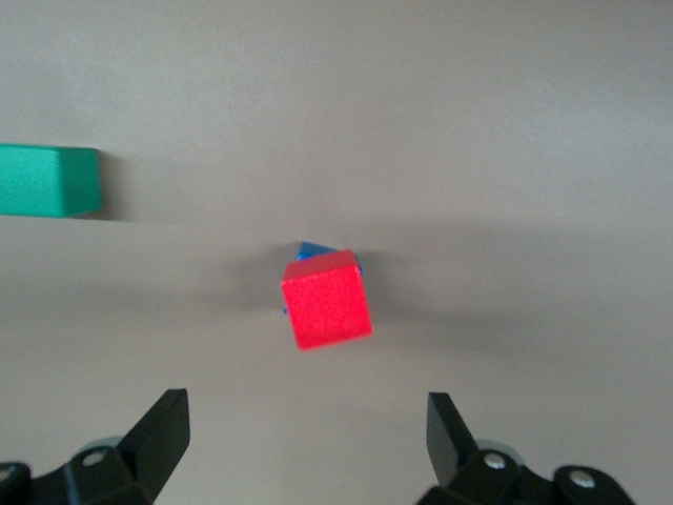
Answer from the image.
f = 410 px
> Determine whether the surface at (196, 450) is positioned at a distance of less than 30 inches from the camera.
Yes
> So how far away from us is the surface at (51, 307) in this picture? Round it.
Around 14 inches.
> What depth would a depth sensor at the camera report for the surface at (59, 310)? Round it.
Close to 14 inches.
